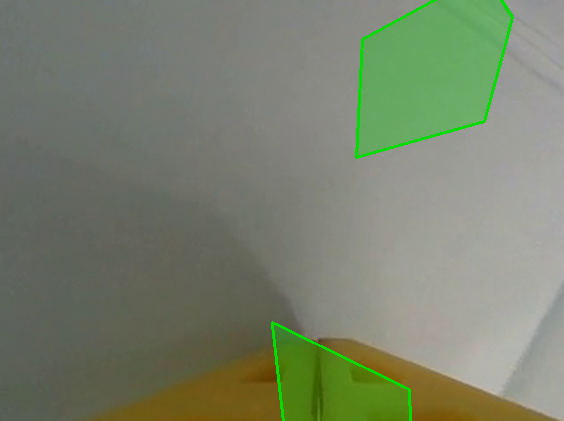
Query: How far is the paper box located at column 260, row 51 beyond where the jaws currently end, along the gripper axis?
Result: 1.8 cm
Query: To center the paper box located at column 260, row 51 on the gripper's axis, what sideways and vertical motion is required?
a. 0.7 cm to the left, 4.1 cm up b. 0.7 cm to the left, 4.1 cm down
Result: a. 0.7 cm to the left, 4.1 cm up
